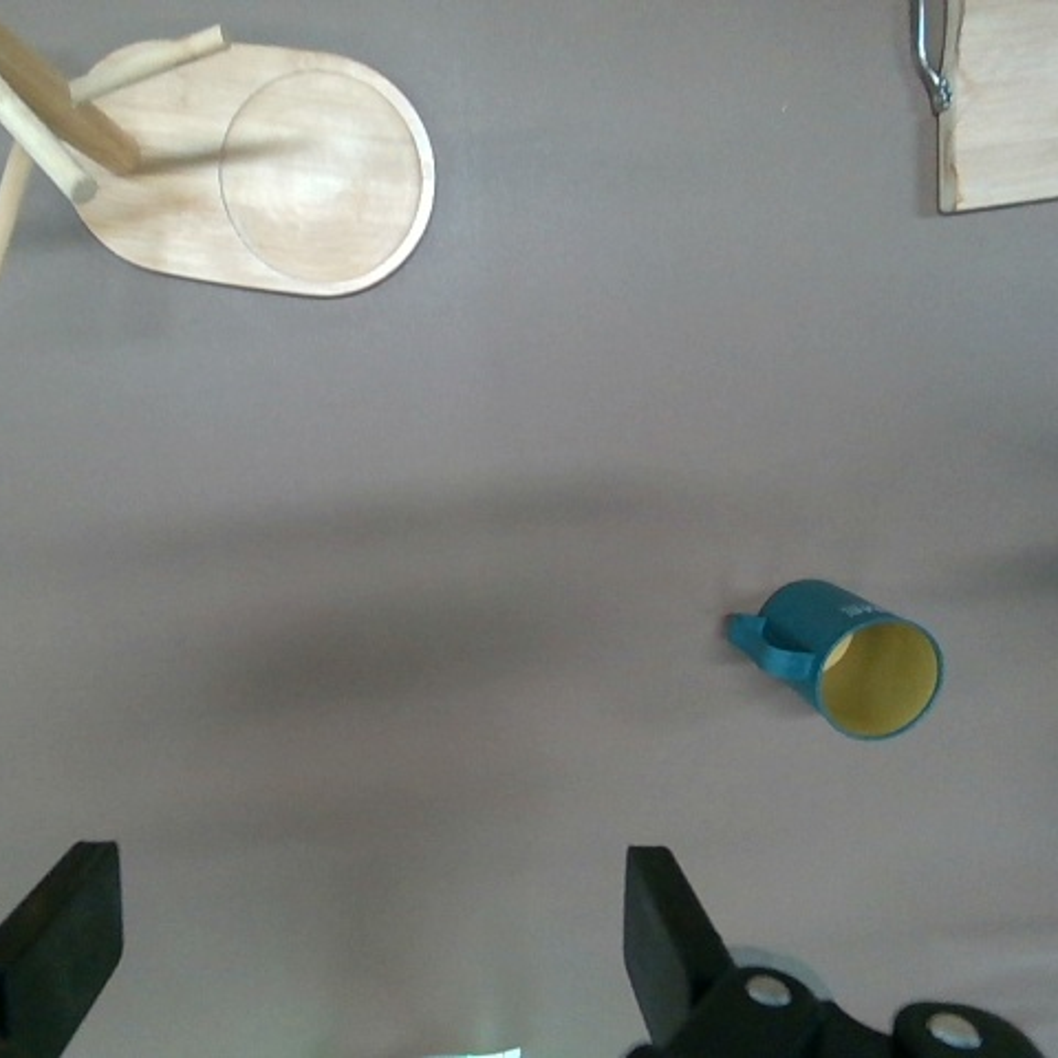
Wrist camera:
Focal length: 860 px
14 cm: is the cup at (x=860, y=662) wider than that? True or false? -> false
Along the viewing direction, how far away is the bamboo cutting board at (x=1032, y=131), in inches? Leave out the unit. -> 21
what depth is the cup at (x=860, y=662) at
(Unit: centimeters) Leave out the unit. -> 55
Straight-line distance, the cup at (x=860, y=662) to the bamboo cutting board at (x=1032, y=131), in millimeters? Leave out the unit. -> 345
